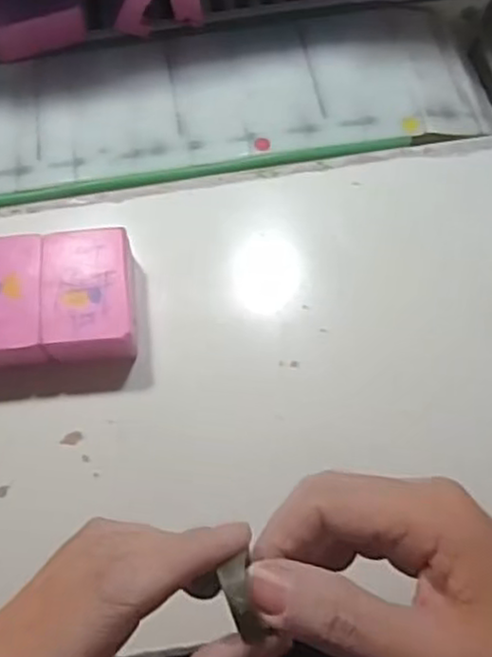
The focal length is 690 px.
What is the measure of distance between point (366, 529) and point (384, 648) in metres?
0.037

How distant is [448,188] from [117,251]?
0.210 meters

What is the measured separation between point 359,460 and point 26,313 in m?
0.195

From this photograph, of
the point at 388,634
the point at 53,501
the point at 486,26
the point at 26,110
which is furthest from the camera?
the point at 486,26

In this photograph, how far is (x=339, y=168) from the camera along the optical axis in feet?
1.469

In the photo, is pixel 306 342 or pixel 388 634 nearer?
pixel 388 634

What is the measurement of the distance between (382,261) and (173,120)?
164 mm

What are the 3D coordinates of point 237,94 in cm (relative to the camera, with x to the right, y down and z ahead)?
(-0.5, -15.9, 45.4)

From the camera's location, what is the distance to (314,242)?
427 millimetres

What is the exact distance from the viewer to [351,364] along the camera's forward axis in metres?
0.402

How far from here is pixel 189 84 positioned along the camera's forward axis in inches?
18.07

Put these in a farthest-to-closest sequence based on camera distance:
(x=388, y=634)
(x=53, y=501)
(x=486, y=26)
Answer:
1. (x=486, y=26)
2. (x=53, y=501)
3. (x=388, y=634)

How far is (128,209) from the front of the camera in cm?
42.3

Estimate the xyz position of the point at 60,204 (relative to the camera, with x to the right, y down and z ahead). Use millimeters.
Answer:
(-119, -79, 426)

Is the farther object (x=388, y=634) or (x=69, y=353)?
(x=69, y=353)

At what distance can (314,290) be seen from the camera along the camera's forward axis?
0.414 m

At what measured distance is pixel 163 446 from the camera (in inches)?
14.88

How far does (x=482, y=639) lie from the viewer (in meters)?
0.219

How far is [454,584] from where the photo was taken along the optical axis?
232 mm

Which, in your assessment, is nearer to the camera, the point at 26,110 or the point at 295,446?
the point at 295,446

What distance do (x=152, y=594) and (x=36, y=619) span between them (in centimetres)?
3.7

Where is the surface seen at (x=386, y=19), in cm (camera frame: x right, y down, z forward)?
(10.1, -22.1, 48.0)

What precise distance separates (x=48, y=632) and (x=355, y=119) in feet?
1.155
